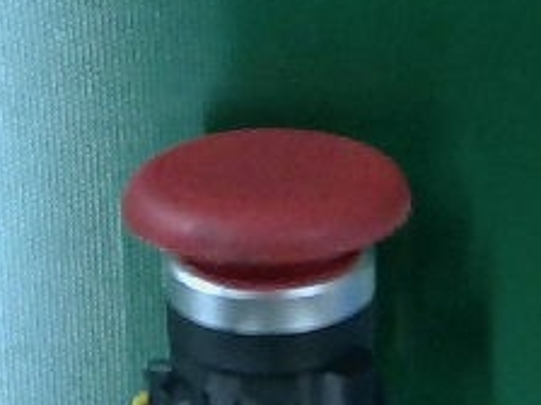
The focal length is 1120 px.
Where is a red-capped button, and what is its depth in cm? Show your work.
Position in the image: (264, 206)
Edges: (124, 208), (409, 208)
Size in pixels = 409 - 124 = 285 px
Actual size: about 3.9 cm
Distance from the camera = focal length * actual size / size in pixels = 1120 * 3.9 / 285 = 15.3 cm
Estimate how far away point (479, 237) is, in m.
0.171
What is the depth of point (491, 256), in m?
0.172
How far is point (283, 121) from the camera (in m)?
0.172
